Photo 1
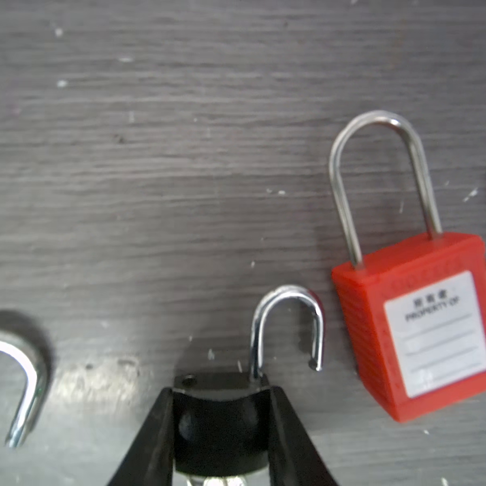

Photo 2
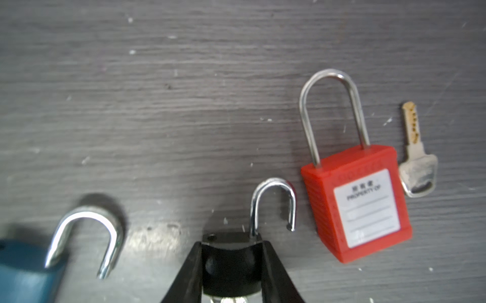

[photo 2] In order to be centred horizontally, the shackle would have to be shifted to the left.
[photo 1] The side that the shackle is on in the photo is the right.
